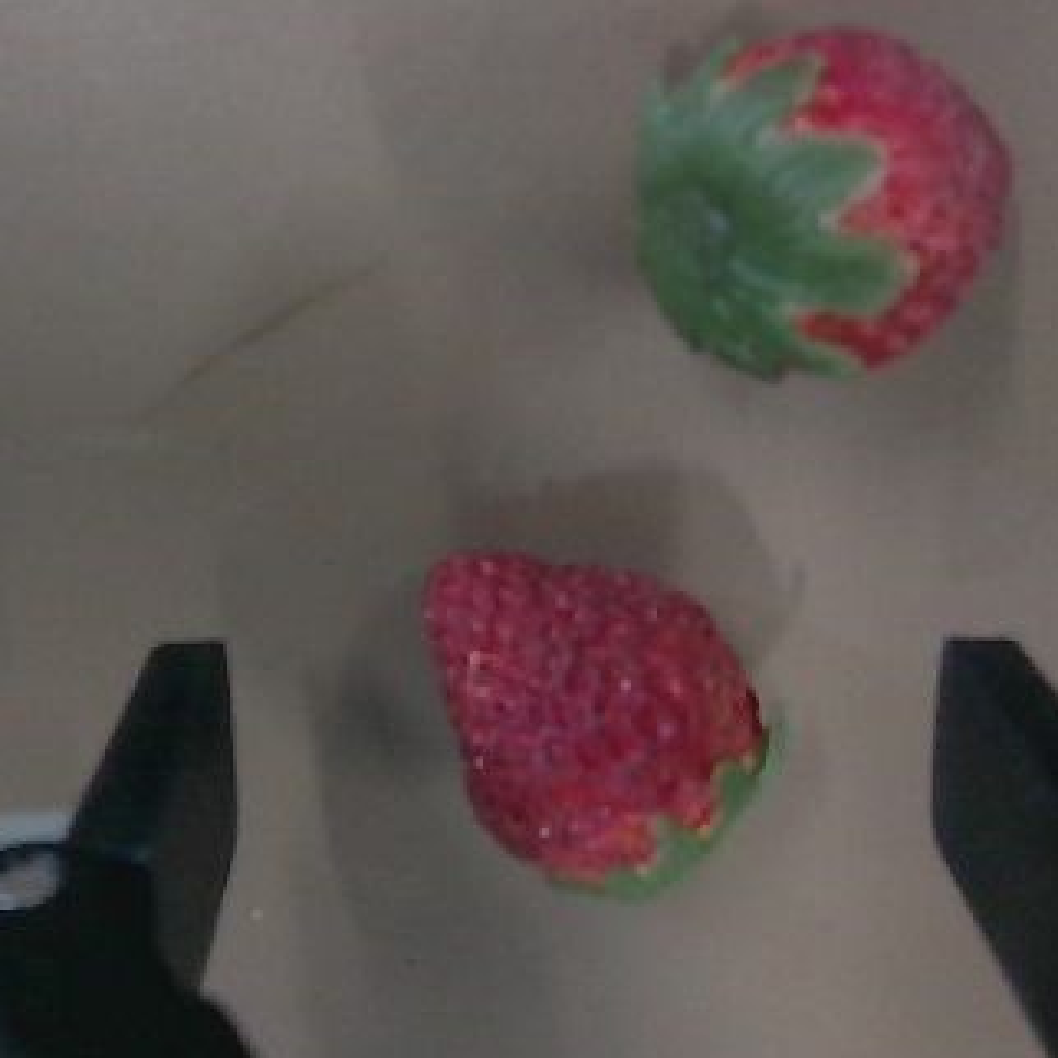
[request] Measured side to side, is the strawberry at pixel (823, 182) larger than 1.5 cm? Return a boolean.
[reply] True
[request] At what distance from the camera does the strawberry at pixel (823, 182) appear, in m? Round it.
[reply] 0.12 m.
